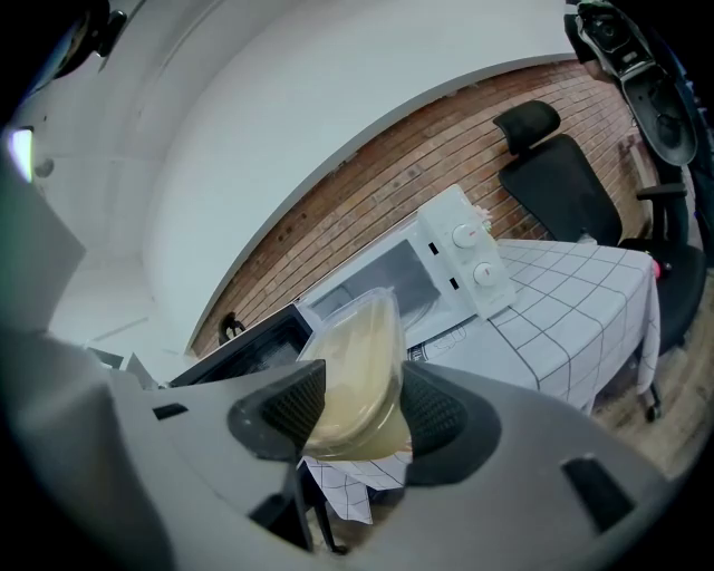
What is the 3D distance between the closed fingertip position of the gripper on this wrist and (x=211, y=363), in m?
0.25

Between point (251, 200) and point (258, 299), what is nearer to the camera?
point (251, 200)

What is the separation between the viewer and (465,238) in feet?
0.79

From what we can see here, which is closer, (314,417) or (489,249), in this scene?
(314,417)

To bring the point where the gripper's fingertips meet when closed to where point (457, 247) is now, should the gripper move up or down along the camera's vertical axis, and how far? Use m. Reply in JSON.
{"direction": "up", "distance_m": 0.112}

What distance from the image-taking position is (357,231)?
0.77m

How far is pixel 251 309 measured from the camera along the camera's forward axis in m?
1.09

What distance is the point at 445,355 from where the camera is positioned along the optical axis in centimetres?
28.7

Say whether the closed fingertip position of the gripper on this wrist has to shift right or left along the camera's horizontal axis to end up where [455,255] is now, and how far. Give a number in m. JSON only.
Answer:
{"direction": "right", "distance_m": 0.169}

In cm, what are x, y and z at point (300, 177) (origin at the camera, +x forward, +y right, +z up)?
(62.7, -25.2, 44.3)

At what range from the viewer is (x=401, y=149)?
0.63m

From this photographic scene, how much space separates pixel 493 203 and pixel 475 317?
1.987 feet

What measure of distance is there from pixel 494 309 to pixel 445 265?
125 mm

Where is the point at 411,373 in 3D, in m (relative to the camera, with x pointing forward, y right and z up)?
(0.094, 0.031, -0.056)

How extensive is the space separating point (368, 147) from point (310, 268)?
26.25 inches

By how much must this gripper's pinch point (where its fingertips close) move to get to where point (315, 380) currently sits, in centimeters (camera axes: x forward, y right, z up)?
(-1.0, -2.2, -1.0)

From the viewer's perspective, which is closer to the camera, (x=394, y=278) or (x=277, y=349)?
(x=277, y=349)

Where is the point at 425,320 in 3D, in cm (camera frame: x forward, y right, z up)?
(35.7, 14.7, -8.6)

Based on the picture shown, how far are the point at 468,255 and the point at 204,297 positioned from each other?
5.121 feet

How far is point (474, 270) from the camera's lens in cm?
25.5

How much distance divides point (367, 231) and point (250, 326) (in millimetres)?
1122

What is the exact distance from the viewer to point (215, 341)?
1395 mm

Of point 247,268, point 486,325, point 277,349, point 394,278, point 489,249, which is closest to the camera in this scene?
point 489,249

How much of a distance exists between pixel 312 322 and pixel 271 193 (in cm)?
64.2

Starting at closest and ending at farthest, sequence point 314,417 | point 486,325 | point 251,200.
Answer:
point 314,417 → point 486,325 → point 251,200

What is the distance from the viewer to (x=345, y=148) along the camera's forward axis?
59.0cm

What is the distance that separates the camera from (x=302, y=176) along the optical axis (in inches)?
24.55
